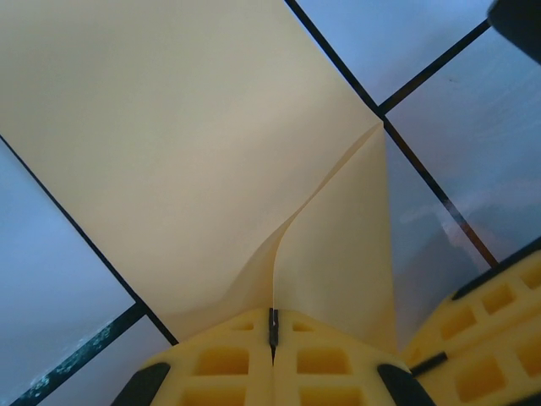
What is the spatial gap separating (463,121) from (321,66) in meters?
0.064

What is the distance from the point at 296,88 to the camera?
0.114 m

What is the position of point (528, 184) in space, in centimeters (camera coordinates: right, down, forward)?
(10.9, -0.8, 13.8)

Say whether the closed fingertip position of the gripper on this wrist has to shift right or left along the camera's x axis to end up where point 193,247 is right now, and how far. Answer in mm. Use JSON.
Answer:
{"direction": "left", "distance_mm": 23}

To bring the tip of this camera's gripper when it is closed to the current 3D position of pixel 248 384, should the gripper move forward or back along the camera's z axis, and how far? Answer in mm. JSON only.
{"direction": "back", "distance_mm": 36}

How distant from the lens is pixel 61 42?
94mm

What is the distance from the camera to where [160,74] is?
0.332ft

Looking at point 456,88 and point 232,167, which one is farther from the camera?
point 456,88

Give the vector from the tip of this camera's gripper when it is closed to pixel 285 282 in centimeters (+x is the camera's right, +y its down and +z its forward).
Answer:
(0.3, -1.1, 0.6)

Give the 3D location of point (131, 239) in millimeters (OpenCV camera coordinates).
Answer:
(-37, 9, 90)

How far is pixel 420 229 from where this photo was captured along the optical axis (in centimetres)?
11.8

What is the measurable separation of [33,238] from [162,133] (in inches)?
1.71

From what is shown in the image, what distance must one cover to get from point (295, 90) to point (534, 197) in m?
0.111

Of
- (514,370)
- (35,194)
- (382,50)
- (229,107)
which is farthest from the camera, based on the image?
(382,50)

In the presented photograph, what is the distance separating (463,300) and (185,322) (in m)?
0.077

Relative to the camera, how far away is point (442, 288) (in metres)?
0.116

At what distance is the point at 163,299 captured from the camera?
0.295 feet

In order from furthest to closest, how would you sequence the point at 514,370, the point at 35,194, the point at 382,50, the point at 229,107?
the point at 382,50 > the point at 229,107 > the point at 35,194 > the point at 514,370

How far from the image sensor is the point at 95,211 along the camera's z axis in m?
0.089

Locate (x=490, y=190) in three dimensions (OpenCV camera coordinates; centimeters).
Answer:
(8.8, -0.6, 13.2)

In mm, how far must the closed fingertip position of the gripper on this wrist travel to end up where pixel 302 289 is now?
14

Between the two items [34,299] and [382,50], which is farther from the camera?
[382,50]

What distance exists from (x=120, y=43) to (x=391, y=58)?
97 mm

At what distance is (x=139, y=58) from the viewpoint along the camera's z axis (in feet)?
0.328

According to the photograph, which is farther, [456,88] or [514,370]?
[456,88]

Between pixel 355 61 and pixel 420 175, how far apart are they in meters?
0.049

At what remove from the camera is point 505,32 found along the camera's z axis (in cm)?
8.4
